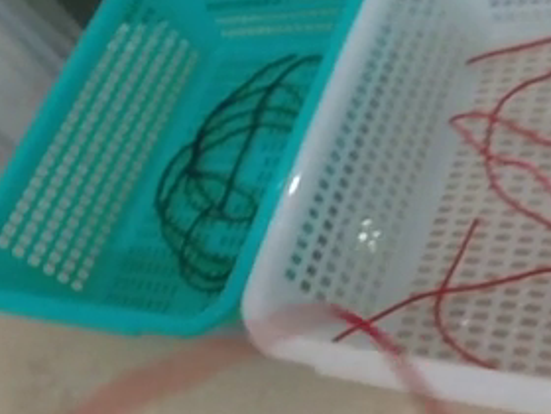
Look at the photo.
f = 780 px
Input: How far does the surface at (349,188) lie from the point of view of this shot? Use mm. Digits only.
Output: 492
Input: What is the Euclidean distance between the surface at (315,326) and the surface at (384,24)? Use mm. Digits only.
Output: 213
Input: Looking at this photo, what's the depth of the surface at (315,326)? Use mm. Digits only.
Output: 454
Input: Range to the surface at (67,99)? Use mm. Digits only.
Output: 658
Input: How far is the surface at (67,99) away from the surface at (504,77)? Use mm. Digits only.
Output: 346
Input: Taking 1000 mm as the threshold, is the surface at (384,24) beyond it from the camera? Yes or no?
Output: No.
